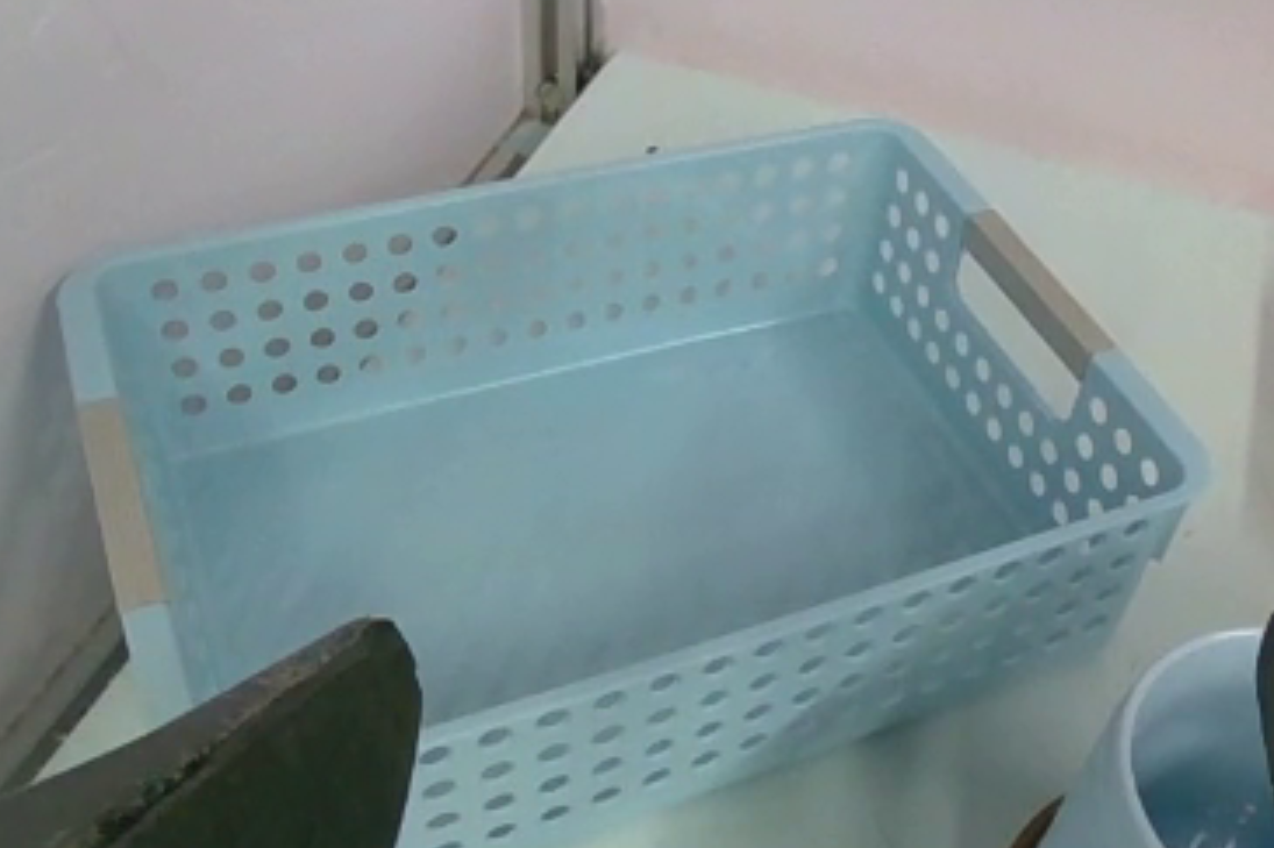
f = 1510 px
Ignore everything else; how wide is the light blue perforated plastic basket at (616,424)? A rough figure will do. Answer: 30cm
